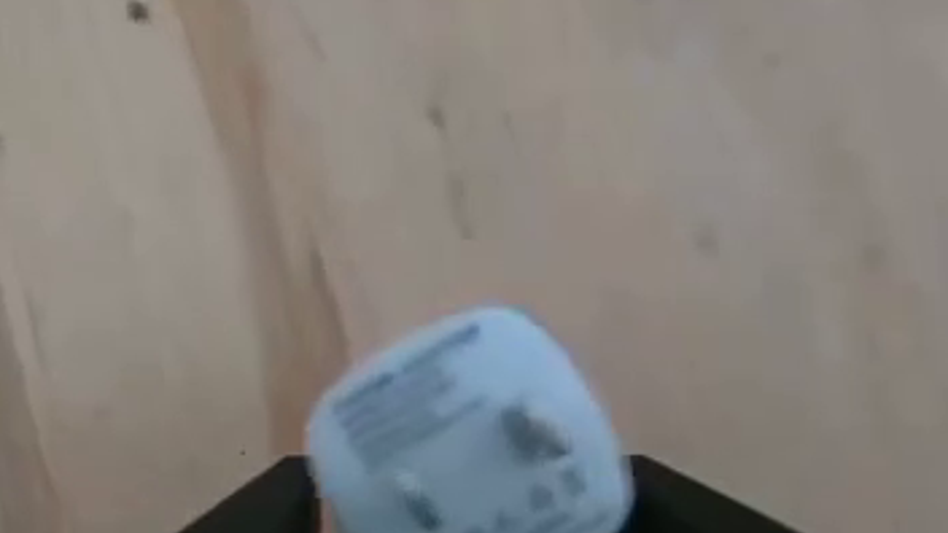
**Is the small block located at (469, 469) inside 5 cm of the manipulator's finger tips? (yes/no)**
yes

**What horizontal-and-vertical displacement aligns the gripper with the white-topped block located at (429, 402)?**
left by 0.5 cm, up by 1.7 cm

